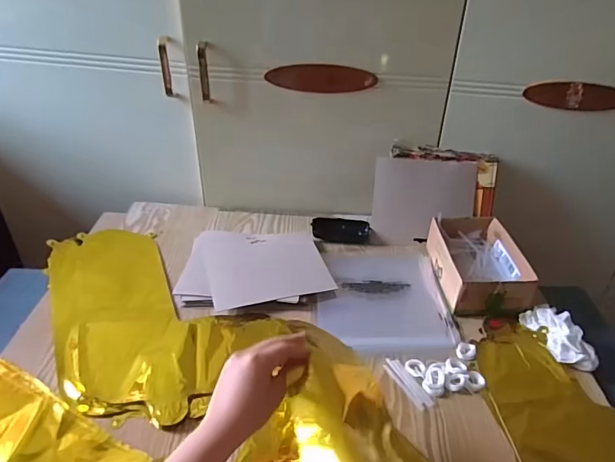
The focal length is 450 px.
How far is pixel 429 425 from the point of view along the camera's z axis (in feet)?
1.774

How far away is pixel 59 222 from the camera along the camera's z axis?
1200mm

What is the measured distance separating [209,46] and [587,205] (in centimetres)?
81.9

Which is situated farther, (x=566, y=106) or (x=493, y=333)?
(x=566, y=106)

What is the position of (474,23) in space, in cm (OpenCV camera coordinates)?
(29.0, -35.9, 75.2)

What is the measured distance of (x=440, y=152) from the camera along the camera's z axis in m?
0.842

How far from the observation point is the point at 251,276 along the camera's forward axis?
74.7 centimetres

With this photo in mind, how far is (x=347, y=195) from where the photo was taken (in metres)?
0.944

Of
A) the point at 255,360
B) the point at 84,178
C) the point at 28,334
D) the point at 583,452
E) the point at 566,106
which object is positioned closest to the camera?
the point at 255,360

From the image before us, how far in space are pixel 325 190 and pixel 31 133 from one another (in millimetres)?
716

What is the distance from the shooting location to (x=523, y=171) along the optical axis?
0.901 meters

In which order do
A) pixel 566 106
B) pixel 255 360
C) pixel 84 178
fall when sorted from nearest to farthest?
pixel 255 360, pixel 566 106, pixel 84 178

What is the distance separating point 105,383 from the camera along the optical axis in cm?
58.7

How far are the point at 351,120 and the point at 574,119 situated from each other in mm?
433

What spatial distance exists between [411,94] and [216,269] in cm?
47.7

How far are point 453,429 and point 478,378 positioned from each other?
0.289 feet

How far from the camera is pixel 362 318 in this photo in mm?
695

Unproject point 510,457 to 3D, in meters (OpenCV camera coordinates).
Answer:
(0.239, 0.264, 0.506)

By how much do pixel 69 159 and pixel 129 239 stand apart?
518 millimetres

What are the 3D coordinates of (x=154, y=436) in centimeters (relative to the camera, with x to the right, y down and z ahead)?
(-17.4, 23.6, 53.0)

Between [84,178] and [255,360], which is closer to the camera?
[255,360]

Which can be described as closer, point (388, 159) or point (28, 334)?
point (28, 334)

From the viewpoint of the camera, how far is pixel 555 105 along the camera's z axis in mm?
800
